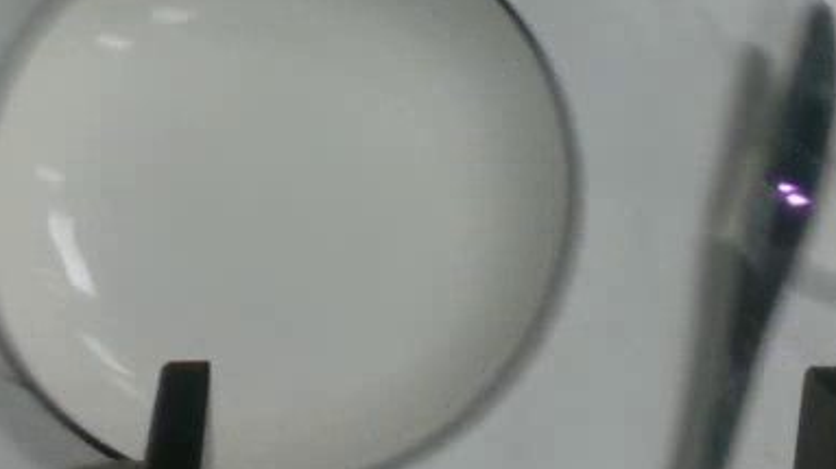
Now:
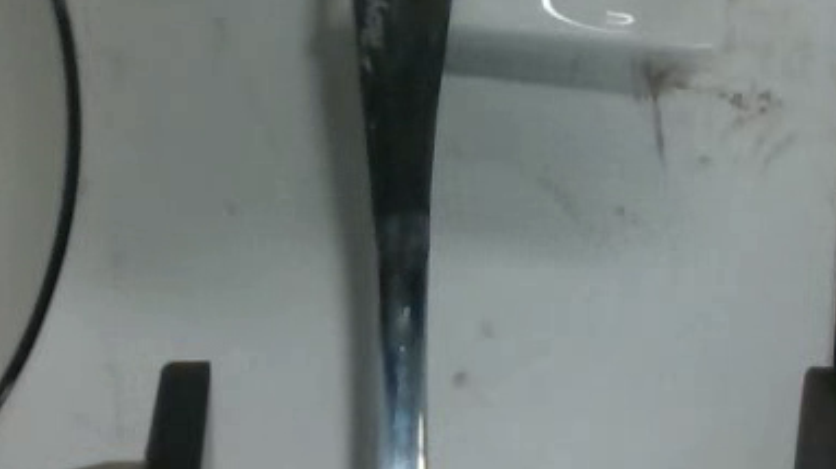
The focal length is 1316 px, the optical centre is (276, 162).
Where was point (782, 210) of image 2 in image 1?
out of view
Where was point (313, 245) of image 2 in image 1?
[674, 373]
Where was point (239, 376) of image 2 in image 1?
[608, 442]
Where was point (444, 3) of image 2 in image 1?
[800, 245]
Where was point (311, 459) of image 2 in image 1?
out of view
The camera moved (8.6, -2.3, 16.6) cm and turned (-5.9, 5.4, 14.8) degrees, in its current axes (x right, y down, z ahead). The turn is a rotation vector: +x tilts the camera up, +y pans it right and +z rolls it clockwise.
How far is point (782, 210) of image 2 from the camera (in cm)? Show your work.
Same point in image 1: out of view, so can't triangulate
Estimated depth ≈ 27.3 cm
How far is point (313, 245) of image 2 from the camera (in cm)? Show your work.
Same point in image 1: (674, 373)
Lens distortion: small
With the camera's turn undone = (674, 373) rotated by (5.9, -5.4, -14.8) degrees = (563, 145)
Shift in x = 563 − 313 = 250 px
Pixels from centre = 563 − 276 = 287 px
Depth = (focal length × move right − pixels from centre × move ahead) ÷ shift = (1316 × 8.6 − 287 × 16.6) ÷ 250 = (11317.6 − 4764.2) ÷ 250 = 6553.4 ÷ 250 = 26.2 cm
